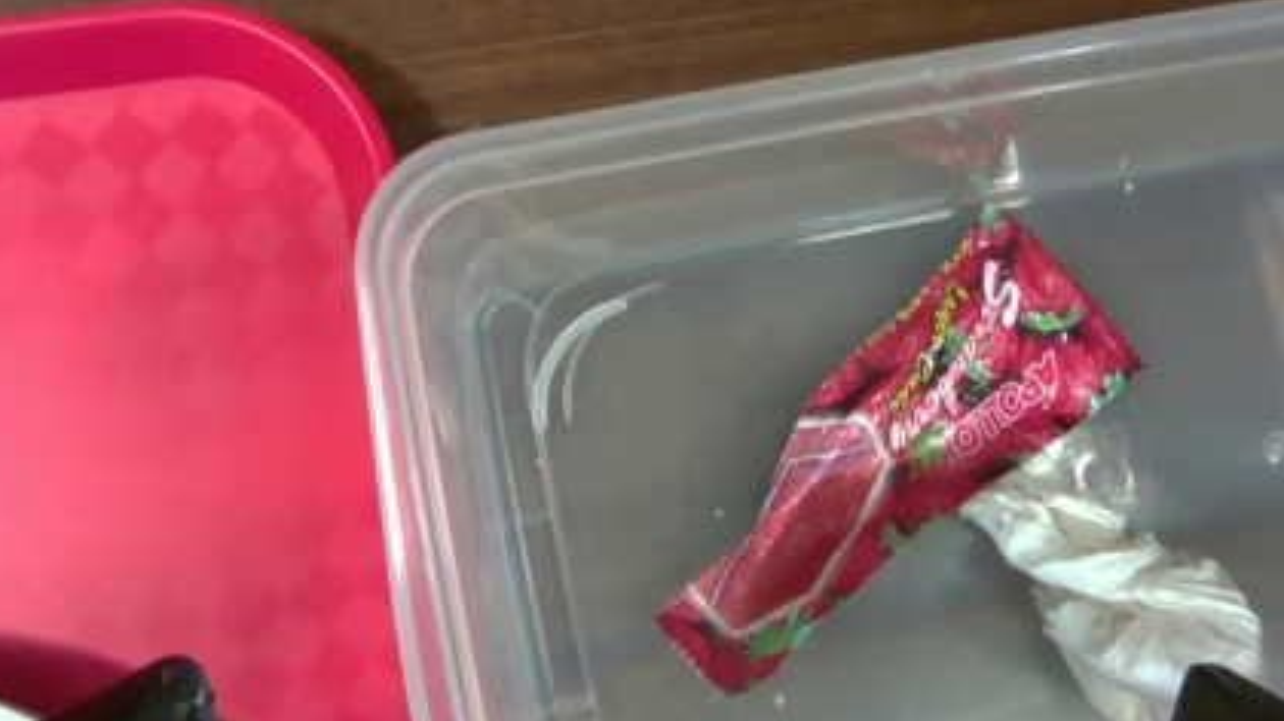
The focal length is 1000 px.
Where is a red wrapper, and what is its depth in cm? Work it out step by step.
Pixel: (900, 453)
Endpoints: (690, 662), (1075, 278)
Span in pixels = √((1075 - 690)² + (662 - 278)²) = 544 px
Actual span ≈ 13.6 cm
Depth = focal length · actual span / span in pixels = 1000 · 13.6 / 544 = 25.0 cm
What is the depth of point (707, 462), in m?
0.25
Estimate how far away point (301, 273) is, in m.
0.24
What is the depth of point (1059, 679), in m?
0.26
